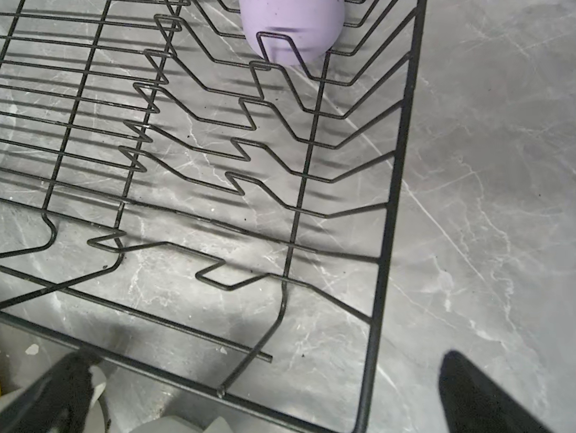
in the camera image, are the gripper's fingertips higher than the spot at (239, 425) Yes
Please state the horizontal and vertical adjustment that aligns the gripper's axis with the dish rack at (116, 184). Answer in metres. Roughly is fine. Left 0.13 meters, down 0.07 meters
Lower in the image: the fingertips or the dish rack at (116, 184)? The fingertips
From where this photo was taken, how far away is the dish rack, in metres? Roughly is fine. 0.33 meters
